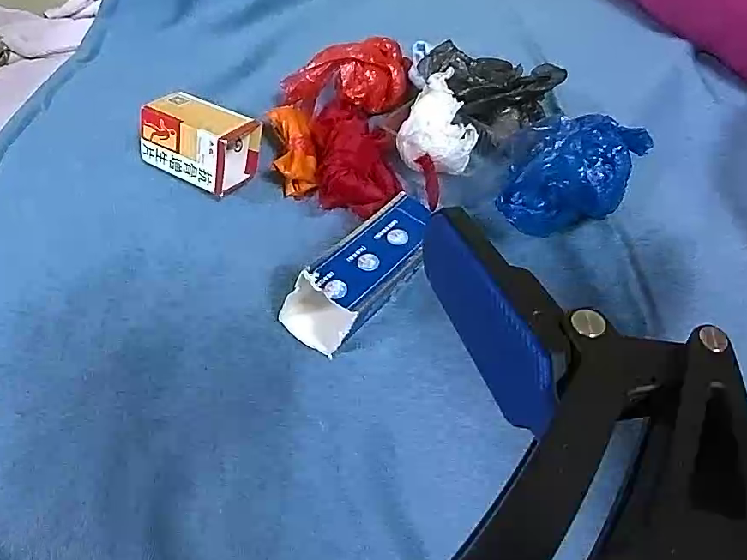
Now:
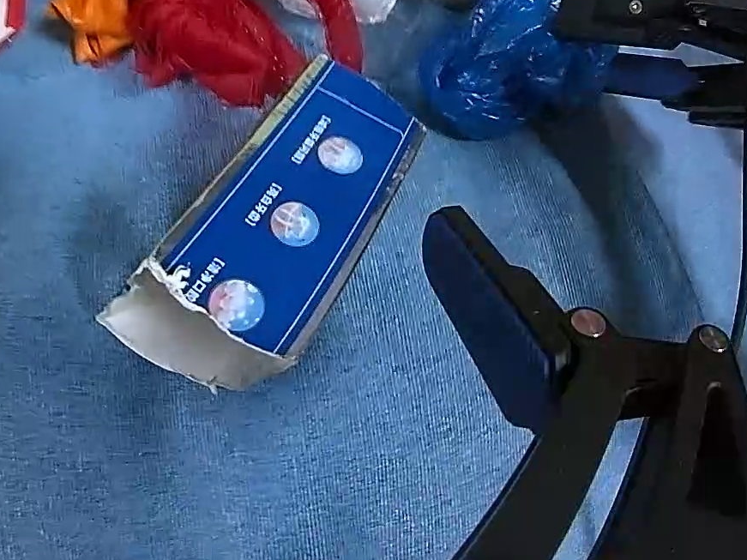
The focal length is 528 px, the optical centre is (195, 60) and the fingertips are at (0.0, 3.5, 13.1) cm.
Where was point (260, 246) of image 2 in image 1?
[350, 269]
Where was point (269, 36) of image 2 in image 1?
[393, 182]
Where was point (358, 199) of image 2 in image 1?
[401, 255]
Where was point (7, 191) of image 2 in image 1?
[239, 258]
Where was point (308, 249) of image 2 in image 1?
[372, 272]
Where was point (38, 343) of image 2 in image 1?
[244, 327]
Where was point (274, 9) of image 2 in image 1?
[399, 167]
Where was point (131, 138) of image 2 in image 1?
[312, 238]
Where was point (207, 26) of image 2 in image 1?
[354, 177]
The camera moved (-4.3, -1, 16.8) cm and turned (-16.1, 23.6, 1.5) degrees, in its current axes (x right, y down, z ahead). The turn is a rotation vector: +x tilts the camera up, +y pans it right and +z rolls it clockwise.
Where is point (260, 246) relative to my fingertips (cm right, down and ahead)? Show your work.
Match in image 1: (350, 269)
Lens distortion: too large to triangulate
Depth ≈ 11.2 cm
Right of the camera ≈ 1.4 cm
Down from the camera ≈ 4.2 cm
Offset = (right, down, depth) - fingertips = (1.4, 4.2, 11.2) - (0.0, 3.5, 13.1) = (1.4, 0.7, -1.9) cm
Between the fingers? yes
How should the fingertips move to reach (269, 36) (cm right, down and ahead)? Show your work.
Match in image 1: (393, 182)
Lens distortion: too large to triangulate
Depth ≈ 19.9 cm
Right of the camera = (x - centre x) · depth / focal length = (269 - 195) · 19.9 / 528 = 2.8 cm
Down from the camera = (y - centre y) · depth / focal length = (36 - 60) · 19.9 / 528 = -0.9 cm
Offset = (right, down, depth) - fingertips = (2.8, -0.9, 19.9) - (0.0, 3.5, 13.1) = (2.8, -4.4, 6.8) cm
Between the fingers? no
